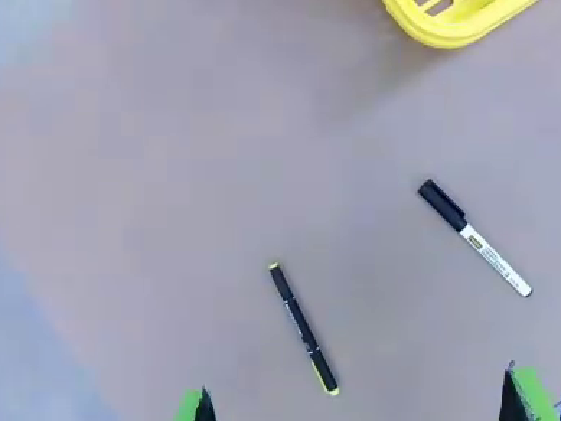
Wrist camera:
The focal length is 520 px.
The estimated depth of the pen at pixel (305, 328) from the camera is 457 millimeters.
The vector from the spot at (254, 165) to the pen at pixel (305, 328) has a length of 151 millimeters.
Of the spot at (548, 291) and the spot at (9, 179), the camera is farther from the spot at (9, 179).
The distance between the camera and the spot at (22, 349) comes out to 1425 millimeters.
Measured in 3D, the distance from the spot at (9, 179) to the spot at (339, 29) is 364 millimeters.
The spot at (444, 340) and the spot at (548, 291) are 106 millimeters apart.
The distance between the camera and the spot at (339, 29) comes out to 431 millimeters.
